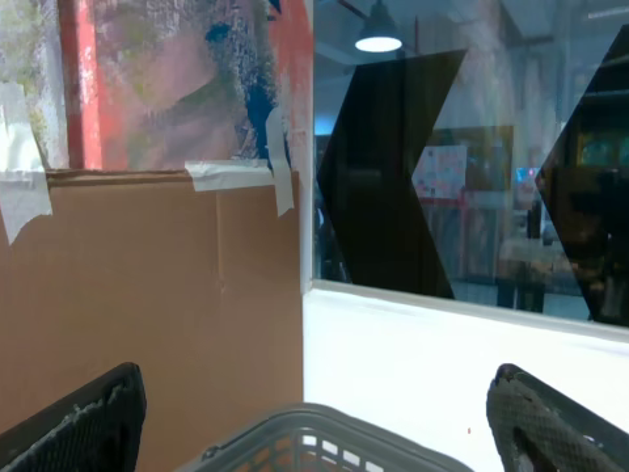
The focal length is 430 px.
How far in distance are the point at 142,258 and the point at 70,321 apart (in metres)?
0.116

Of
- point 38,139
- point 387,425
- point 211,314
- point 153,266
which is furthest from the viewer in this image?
point 387,425

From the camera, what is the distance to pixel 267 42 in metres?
0.749

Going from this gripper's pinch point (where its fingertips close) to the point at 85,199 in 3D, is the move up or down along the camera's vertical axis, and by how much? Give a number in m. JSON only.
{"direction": "up", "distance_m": 0.077}

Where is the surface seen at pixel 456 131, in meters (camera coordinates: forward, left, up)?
(0.721, -0.241, 0.177)

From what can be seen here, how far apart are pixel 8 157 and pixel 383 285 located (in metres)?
0.626

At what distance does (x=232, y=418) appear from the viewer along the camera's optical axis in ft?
2.418

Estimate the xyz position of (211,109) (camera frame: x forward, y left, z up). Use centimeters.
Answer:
(65.7, 15.9, 19.5)

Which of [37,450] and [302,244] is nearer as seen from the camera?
[37,450]

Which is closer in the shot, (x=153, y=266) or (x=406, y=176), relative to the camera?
(x=153, y=266)

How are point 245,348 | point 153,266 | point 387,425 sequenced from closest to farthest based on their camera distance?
point 153,266 → point 245,348 → point 387,425

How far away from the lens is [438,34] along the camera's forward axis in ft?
2.364

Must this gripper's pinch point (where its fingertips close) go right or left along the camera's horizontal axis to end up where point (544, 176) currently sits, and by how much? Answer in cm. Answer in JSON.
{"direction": "right", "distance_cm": 35.6}

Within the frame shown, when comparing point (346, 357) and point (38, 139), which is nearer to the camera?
point (38, 139)

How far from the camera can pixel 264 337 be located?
0.793 metres

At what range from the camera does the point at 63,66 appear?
481mm

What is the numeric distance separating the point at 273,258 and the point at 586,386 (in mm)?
542

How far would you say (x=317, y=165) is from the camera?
0.885 metres

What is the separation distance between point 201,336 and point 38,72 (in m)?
0.412

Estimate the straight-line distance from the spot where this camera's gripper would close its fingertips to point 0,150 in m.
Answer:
0.484

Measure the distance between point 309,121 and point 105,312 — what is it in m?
0.532

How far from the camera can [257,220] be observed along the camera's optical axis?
758mm

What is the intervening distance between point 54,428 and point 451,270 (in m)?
0.743

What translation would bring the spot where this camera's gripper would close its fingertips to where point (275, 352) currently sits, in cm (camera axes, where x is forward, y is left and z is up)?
(73.1, 7.4, -19.1)

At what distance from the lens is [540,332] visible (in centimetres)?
65.8

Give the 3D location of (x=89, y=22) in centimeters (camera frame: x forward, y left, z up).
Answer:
(50.2, 26.7, 25.3)

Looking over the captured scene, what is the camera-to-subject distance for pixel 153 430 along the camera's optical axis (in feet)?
1.988
